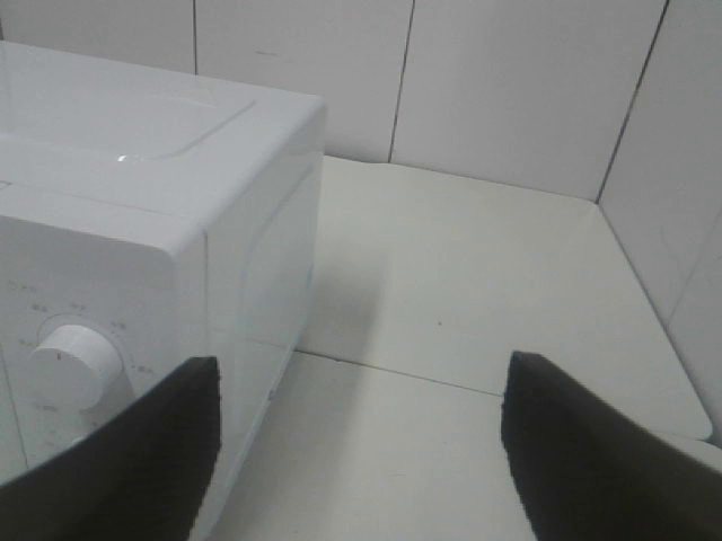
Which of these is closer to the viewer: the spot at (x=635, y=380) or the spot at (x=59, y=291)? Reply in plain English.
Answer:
Looking at the spot at (x=635, y=380) and the spot at (x=59, y=291), the camera sits closer to the spot at (x=59, y=291).
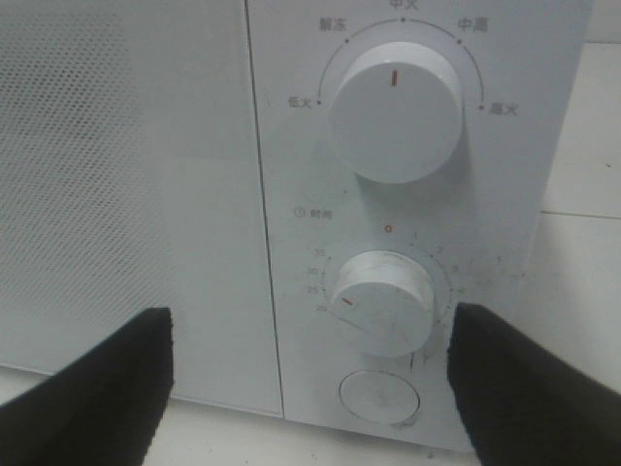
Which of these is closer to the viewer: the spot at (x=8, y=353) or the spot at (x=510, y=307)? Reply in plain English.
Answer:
Looking at the spot at (x=8, y=353) and the spot at (x=510, y=307), the camera sits closer to the spot at (x=510, y=307).
